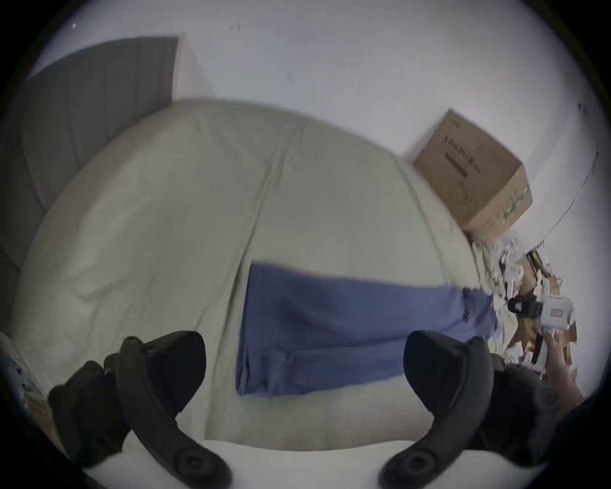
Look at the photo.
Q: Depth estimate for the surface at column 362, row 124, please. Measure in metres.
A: 0.828
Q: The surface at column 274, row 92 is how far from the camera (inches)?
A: 26.5
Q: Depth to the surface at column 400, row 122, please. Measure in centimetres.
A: 79.9
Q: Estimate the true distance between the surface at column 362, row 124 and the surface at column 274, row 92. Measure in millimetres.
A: 500
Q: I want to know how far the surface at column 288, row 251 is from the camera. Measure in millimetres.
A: 261
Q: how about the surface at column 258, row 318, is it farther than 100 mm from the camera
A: yes
